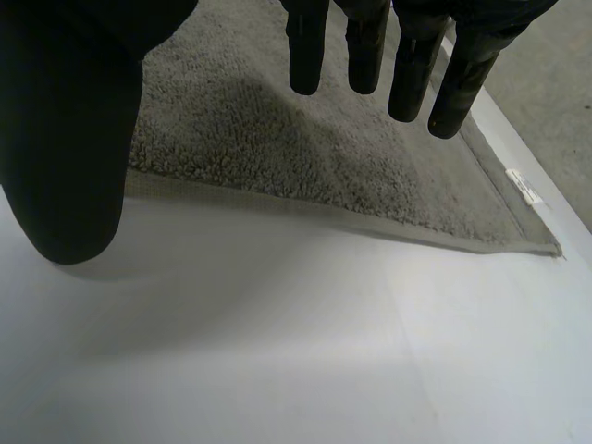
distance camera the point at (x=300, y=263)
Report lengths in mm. About 154 mm
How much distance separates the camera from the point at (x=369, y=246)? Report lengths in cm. About 18.1 cm
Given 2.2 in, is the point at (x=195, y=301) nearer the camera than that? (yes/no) No
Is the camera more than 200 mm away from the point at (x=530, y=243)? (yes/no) Yes
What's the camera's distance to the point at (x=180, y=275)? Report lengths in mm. About 125 mm
